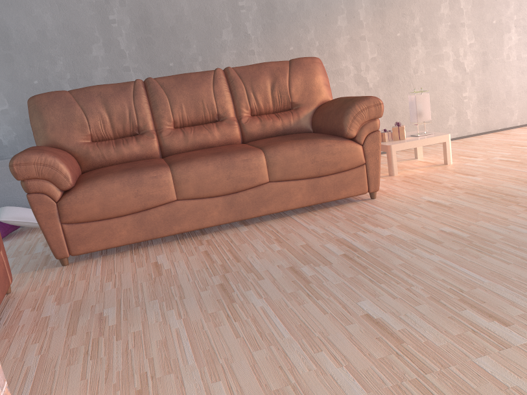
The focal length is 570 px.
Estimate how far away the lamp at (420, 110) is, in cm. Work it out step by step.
Endpoints: (417, 91), (422, 136)
Real size ≈ 36.8 cm
Size in pixels = √((422 - 417)² + (136 - 91)²) = 45 px
Distance from the camera = focal length × real size / size in pixels = 570 × 36.8 / 45 = 466.1 cm
